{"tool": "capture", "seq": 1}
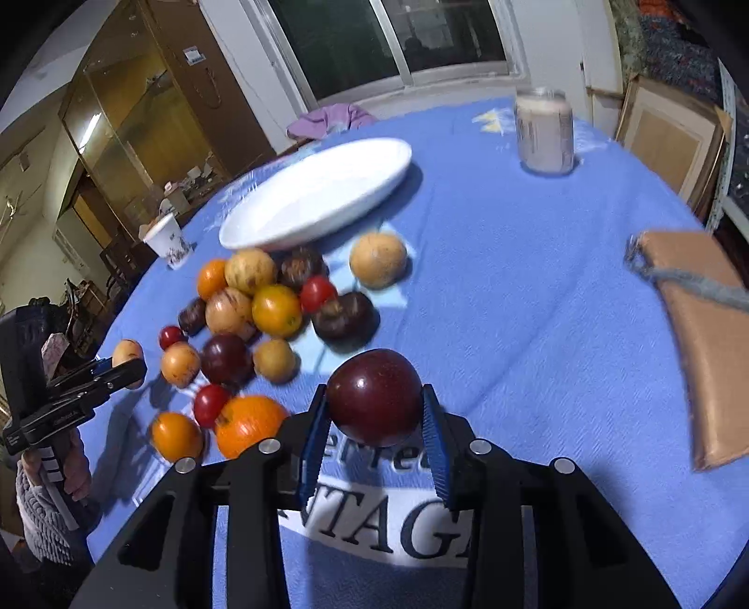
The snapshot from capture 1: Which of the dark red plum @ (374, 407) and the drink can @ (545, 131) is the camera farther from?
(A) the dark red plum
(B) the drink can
B

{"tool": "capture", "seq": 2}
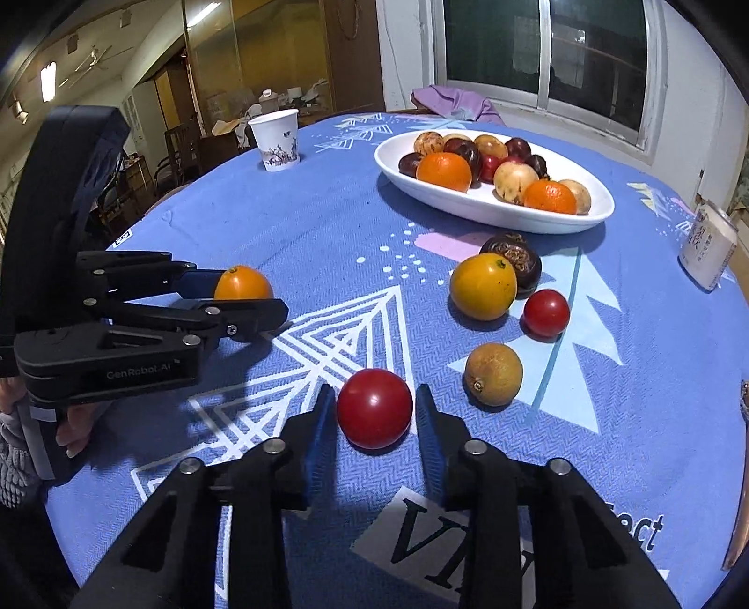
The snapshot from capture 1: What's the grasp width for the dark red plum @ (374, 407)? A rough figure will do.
0.04 metres

